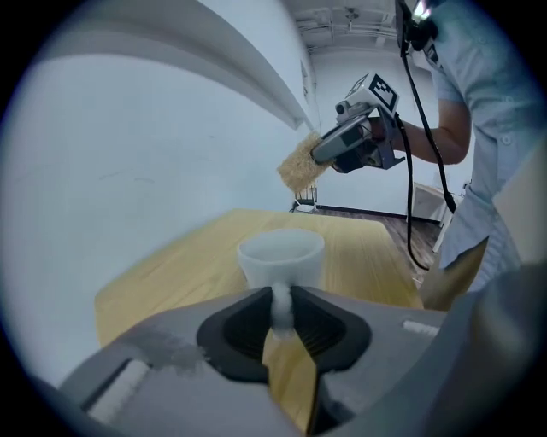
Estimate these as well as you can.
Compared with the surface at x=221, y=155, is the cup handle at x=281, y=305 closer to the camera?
Yes
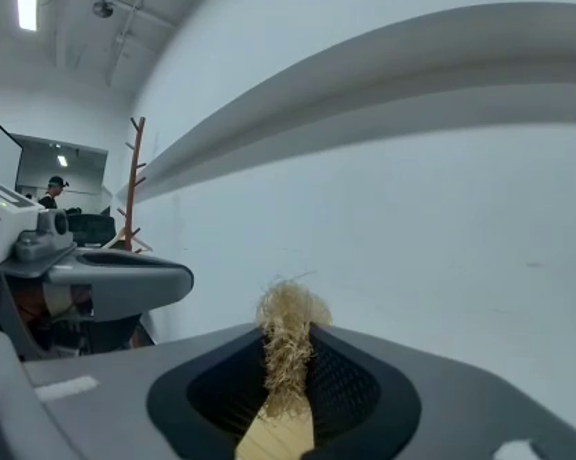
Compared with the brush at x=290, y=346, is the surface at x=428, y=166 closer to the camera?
No
